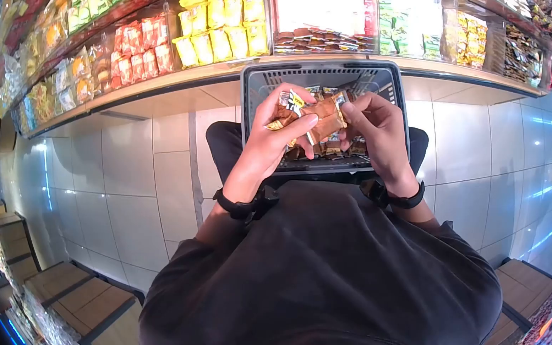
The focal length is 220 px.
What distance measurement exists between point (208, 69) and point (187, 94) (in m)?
0.668

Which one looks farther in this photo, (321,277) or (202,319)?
(321,277)

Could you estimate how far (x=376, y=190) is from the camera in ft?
1.143

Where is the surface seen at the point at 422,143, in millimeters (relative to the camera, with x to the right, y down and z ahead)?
(474, -86, 593)

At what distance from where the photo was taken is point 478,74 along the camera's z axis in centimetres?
50.5

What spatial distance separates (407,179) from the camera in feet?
0.913

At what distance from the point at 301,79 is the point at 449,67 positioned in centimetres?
55.6

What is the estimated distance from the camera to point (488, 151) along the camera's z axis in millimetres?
1022

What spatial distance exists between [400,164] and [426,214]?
0.136 meters

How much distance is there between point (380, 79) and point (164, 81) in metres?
0.741

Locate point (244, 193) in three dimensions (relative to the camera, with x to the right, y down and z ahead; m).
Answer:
(-0.050, 0.033, 0.342)

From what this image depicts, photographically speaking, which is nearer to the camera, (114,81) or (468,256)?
(468,256)

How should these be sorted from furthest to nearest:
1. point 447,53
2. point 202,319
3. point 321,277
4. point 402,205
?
point 447,53 → point 402,205 → point 321,277 → point 202,319

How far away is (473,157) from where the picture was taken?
1045 millimetres

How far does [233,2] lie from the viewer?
45.7 cm

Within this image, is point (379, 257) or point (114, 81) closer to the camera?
point (379, 257)

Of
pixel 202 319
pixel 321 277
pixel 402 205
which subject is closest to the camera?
pixel 202 319

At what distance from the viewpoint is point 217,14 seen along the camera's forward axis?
473mm

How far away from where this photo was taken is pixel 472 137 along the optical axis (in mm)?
1035

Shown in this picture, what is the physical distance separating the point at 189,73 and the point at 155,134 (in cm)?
78.0

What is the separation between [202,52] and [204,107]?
0.689m

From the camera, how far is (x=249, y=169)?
12.09 inches

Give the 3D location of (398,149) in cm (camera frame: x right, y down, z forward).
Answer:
(16.6, -3.0, 26.2)
